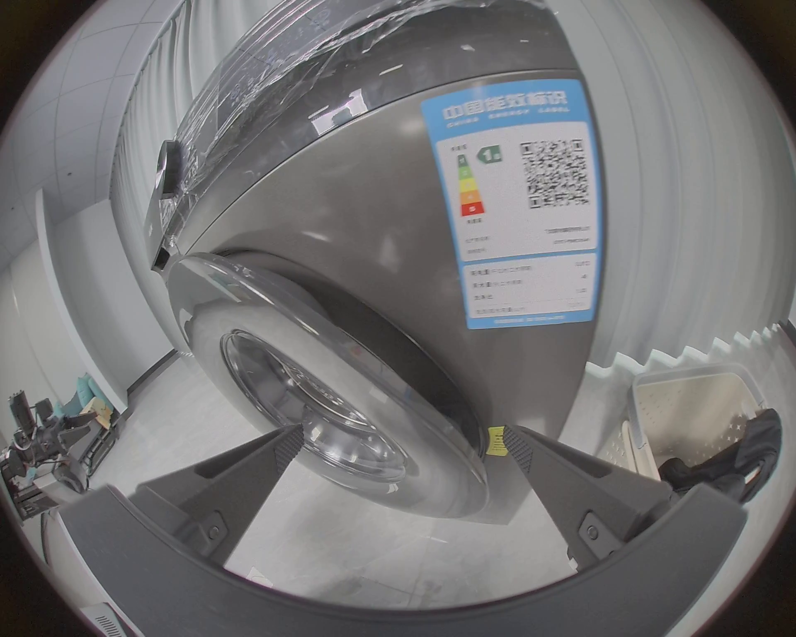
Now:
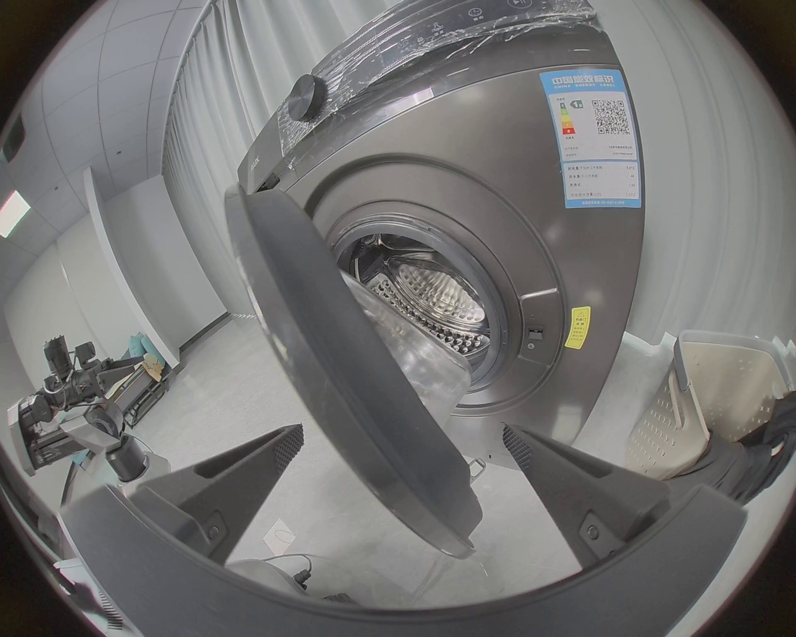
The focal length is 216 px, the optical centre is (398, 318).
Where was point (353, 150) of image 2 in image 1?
[213, 237]
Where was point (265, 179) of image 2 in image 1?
[158, 253]
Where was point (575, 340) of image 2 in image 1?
[497, 450]
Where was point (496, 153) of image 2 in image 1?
[359, 252]
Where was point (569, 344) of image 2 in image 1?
[490, 451]
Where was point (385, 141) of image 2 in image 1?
[235, 230]
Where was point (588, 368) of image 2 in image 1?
[518, 466]
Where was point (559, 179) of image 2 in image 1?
[457, 290]
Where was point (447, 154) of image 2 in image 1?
[298, 251]
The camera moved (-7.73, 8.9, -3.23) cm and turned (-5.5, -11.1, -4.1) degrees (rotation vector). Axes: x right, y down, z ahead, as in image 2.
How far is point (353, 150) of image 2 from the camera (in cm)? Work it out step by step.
Match in image 1: (213, 237)
Lens distortion: too large to triangulate
Depth by eye ~ 19.9 cm
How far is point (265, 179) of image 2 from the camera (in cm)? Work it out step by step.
Match in image 1: (158, 253)
Lens distortion: too large to triangulate
Depth by eye ~ 28.9 cm
